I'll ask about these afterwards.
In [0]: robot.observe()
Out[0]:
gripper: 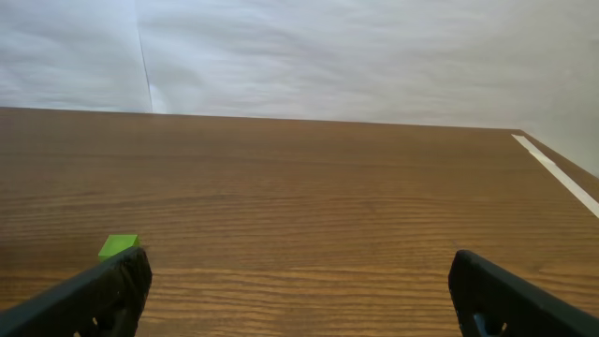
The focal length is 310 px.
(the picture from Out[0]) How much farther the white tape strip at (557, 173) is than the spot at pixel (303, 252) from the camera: 19.1 centimetres.
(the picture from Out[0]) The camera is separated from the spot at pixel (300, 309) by 27.3 centimetres.
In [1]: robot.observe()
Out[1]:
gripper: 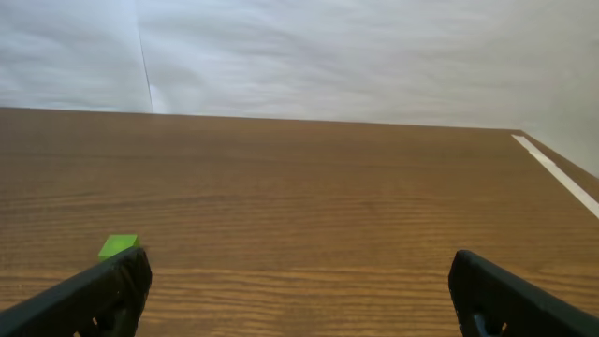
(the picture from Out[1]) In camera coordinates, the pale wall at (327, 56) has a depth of 56.3 centimetres.
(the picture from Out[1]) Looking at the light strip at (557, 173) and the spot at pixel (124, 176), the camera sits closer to the spot at pixel (124, 176).
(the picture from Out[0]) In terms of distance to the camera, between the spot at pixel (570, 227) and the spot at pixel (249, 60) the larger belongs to the spot at pixel (249, 60).
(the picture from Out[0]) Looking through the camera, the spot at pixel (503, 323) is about 6.8 centimetres away.
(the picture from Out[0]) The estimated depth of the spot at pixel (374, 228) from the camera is 37.1 centimetres.
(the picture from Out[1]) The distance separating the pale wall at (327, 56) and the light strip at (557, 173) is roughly 45.1 centimetres.
